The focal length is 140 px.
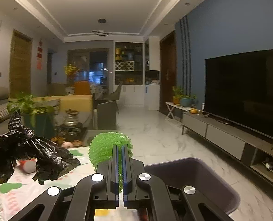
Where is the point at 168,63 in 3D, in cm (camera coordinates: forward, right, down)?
(379.3, 90.8, -129.7)

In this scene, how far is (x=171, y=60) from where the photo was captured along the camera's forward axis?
3574 millimetres

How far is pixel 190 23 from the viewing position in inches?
92.53

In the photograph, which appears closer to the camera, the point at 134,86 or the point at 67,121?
the point at 67,121

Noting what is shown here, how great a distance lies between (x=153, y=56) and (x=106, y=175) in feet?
14.947

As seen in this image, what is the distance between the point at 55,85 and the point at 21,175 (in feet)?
9.018

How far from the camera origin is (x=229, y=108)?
153.0 centimetres

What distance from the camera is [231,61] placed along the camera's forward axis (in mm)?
1416

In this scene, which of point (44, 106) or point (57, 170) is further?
point (44, 106)

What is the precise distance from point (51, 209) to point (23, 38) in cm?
377.7

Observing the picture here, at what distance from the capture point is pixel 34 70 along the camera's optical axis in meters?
2.928

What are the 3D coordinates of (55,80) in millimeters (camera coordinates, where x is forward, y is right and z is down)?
(4440, -2863, -1090)

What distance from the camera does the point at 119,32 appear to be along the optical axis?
4178 millimetres

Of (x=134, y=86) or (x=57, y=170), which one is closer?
(x=57, y=170)

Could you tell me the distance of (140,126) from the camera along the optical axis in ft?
9.046

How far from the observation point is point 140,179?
3.02 inches

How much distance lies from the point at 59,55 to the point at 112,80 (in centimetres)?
216.0

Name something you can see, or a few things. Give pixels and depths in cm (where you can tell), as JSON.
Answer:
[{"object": "TV", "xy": [247, 88]}, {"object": "black bag", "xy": [27, 152], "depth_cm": 12.8}, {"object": "bin", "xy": [197, 178], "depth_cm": 35.3}, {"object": "green foam fruit net", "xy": [107, 148]}]
